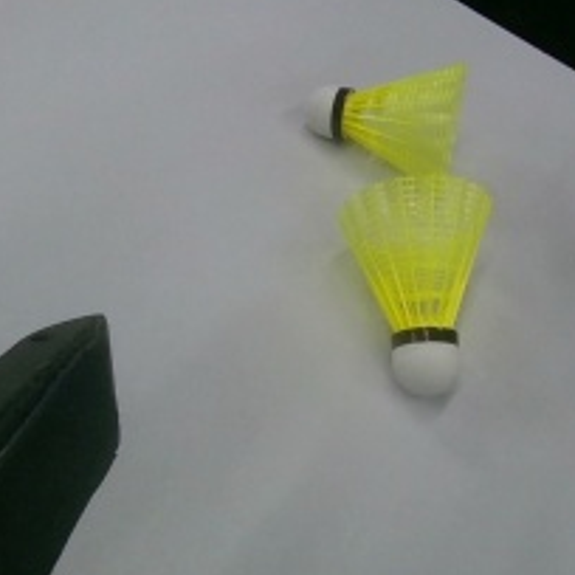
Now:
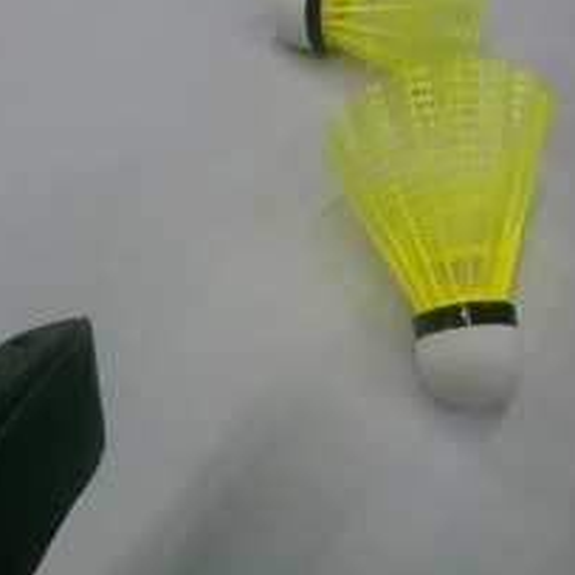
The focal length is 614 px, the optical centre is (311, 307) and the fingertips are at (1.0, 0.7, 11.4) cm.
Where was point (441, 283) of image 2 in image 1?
[411, 313]
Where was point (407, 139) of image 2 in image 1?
[396, 220]
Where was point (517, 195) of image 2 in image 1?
[464, 262]
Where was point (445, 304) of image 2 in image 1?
[412, 327]
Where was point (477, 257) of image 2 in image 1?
[436, 299]
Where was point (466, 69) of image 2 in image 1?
[438, 180]
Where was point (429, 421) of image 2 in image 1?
[395, 404]
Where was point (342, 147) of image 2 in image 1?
[354, 219]
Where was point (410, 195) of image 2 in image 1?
[396, 256]
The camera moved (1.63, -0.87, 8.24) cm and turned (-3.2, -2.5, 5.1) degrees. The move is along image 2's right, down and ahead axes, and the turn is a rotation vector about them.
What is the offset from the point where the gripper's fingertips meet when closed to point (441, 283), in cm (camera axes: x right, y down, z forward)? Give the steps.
Match in image 1: (411, 313)
Lens distortion: small, but the shift is too small to rely on once the turn is undone
Depth ≈ 15.6 cm
Right of the camera = (x - centre x) × depth / focal length = (441 - 311) × 15.6 / 614 = 3.3 cm
Down from the camera = (y - centre y) × depth / focal length = (283 - 307) × 15.6 / 614 = -0.6 cm
Offset = (right, down, depth) - fingertips = (3.3, -0.6, 15.6) - (1.0, 0.7, 11.4) = (2.3, -1.3, 4.2) cm
Would closing now pinch that exact spot? no
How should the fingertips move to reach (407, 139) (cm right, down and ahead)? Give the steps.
Match in image 1: (396, 220)
Lens distortion: small
With the camera's turn undone = (396, 220) rotated by (3.2, 2.5, -5.1) degrees = (415, 175)
Parallax in y = 175 - 139 = 36 px
Pixels from centre = 175 - 307 = -132 px
Depth = (focal length × move down - pixels from centre × move ahead) / parallax = (614 × (-0.87) - (-132) × 8.24) / 36 = (-534.18 - (-1087.68)) / 36 = 553.5 / 36 = 15.4 cm
Right of the camera = (x - centre x) × depth / focal length = (407 - 311) × 15.4 / 614 = 2.4 cm
Down from the camera = (y - centre y) × depth / focal length = (139 - 307) × 15.4 / 614 = -4.2 cm
Offset = (right, down, depth) - fingertips = (2.4, -4.2, 15.4) - (1.0, 0.7, 11.4) = (1.4, -4.9, 4.0) cm
Would closing now pinch that exact spot? no
